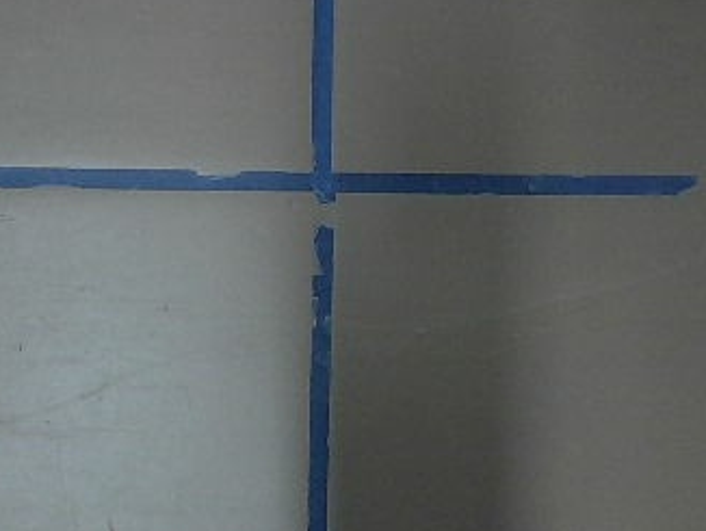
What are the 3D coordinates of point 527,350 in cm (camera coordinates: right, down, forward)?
(8.7, 4.2, 51.5)

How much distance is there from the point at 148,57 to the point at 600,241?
23.9cm

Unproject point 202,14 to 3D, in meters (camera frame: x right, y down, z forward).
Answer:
(-0.072, -0.120, 0.477)

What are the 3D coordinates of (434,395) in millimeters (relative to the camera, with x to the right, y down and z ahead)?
(40, 65, 515)

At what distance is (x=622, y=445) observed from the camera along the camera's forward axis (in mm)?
527

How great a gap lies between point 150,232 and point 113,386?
8.0cm

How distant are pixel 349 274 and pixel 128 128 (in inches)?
5.08

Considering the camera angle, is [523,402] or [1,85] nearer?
[1,85]

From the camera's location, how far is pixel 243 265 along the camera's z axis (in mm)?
496

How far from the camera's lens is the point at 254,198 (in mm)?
492

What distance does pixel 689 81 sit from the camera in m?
0.502

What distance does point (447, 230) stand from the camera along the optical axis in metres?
0.503

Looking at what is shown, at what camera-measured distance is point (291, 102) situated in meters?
0.487

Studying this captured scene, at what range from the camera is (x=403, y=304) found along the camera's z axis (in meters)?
0.506

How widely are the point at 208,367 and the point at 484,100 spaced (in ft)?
0.617

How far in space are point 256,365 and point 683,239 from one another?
0.722ft

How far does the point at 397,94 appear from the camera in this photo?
49.1cm

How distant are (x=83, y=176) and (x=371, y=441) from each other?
0.639 ft

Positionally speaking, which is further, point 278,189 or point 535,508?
point 535,508

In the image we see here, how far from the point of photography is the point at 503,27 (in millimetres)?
490
